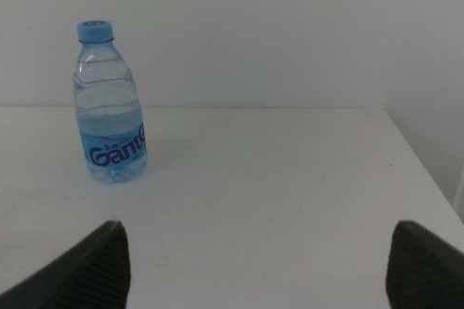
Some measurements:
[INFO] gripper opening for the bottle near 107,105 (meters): 0.06
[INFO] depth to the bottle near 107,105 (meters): 0.42
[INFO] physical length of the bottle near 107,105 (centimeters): 17
